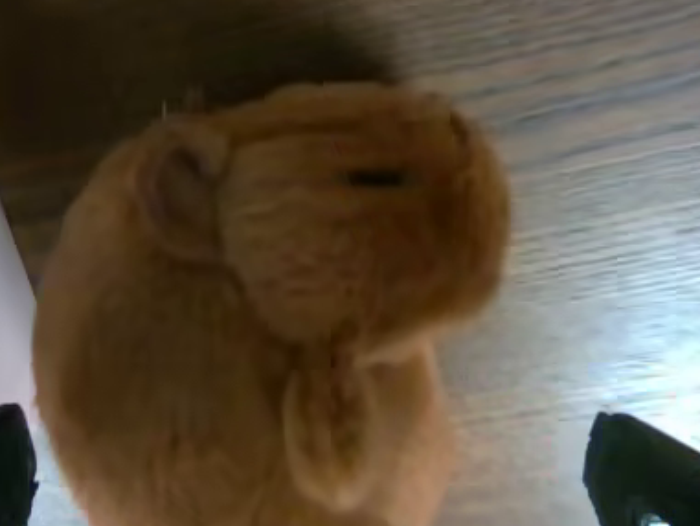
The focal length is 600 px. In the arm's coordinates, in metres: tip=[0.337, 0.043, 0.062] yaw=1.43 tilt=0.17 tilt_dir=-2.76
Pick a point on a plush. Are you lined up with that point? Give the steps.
Plush: at (269, 315)
Where the gripper would land: (317, 433)
Offset right in the image ≈ -0.009 m
Offset up in the image ≈ 0.018 m
Image right, in the arm's axes = (cos(yaw), sin(yaw)) = (cos(1.43), sin(1.43)) = (0.140, 0.990)
Image up, in the arm's axes = (-sin(yaw), cos(yaw)) = (-0.990, 0.140)
Move = offset right · image right + offset up · image up = -0.009 · (0.140, 0.990) + 0.018 · (-0.990, 0.140) = (-0.019, -0.006) m
Goal = tip + move = (0.337, 0.043) + (-0.019, -0.006) = (0.318, 0.037) m
Distance to move = √((-0.019)² + (-0.006)²) = 0.01992 m
Lined up (within 0.02 m)? 0.01992 < 0.02, so yes
